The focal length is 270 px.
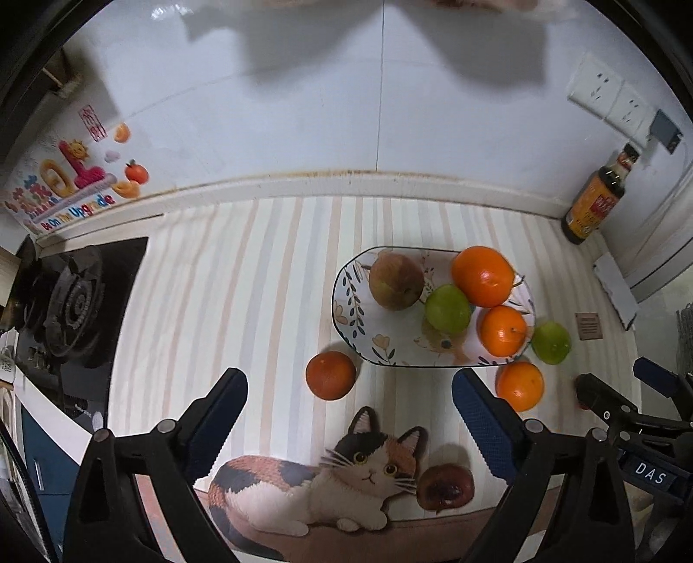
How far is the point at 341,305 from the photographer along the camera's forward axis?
313 millimetres

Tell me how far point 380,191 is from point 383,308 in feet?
0.648

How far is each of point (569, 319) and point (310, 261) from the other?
0.419 metres

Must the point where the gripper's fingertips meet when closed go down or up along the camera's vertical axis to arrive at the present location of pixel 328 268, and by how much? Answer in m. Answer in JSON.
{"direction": "up", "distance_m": 0.071}

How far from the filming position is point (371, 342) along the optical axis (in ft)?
0.992

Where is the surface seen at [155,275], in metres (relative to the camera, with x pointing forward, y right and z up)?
(0.366, -0.331, 0.033)

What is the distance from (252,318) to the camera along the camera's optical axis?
33.2cm

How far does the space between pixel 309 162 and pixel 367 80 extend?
0.529 ft

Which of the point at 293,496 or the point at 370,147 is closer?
the point at 293,496

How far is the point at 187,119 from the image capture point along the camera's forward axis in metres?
0.264

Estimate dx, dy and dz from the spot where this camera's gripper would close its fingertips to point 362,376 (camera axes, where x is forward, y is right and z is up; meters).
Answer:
(0.168, 0.017, -0.061)

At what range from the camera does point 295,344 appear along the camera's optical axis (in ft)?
1.039

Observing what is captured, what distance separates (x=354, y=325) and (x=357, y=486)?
195 mm

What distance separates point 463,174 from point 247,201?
14.41 inches

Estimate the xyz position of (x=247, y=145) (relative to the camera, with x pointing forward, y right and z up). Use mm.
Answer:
(326, -149, 221)

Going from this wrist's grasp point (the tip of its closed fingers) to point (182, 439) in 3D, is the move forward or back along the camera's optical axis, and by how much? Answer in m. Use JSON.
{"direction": "back", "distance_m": 0.070}

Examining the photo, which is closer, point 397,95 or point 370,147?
point 397,95

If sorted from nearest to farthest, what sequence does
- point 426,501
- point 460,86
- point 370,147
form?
point 426,501
point 460,86
point 370,147

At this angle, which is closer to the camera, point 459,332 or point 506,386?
point 506,386

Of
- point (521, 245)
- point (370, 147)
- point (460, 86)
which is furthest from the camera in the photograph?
point (521, 245)

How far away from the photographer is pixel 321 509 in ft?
0.757

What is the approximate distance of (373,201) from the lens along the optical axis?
40.8 centimetres

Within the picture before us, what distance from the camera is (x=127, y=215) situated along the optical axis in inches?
16.25

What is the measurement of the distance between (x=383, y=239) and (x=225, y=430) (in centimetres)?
33.6

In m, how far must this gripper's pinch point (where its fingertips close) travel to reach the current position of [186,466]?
0.090

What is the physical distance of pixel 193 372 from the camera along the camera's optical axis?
301 mm

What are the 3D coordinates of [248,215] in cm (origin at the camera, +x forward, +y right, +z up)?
(40.6, -16.6, 13.3)
